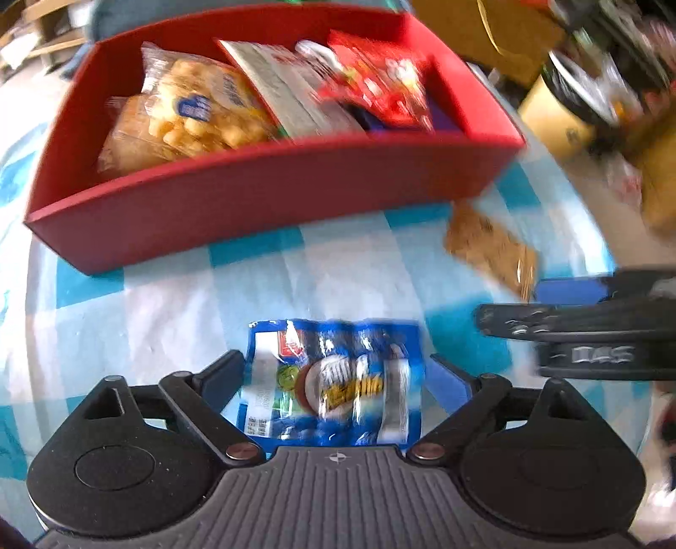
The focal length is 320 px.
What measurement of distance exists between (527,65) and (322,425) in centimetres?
97.3

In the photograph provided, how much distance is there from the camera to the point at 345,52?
0.556 ft

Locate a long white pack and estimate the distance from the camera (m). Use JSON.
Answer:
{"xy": [287, 93], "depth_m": 0.160}

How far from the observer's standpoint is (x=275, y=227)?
0.571 ft

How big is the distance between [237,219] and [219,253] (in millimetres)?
26

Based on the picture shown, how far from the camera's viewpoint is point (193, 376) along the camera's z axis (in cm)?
9.7

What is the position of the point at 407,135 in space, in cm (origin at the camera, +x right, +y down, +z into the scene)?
(3.1, -6.8, 13.0)

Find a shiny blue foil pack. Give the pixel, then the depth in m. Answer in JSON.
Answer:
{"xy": [334, 384], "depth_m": 0.140}

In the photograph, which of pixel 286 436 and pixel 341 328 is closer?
pixel 286 436

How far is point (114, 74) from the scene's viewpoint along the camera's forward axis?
170 millimetres

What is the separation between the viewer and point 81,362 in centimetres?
13.1

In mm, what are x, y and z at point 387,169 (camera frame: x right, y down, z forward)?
(25, -57, 148)

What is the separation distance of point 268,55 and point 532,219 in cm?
24.3

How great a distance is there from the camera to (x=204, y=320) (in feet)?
0.507

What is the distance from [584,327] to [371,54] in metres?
0.221

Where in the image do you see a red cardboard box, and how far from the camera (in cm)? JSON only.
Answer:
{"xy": [271, 199], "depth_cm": 14.6}

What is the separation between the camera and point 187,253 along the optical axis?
164 millimetres

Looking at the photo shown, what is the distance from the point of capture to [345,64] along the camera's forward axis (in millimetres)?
164

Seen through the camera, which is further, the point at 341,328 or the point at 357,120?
the point at 357,120
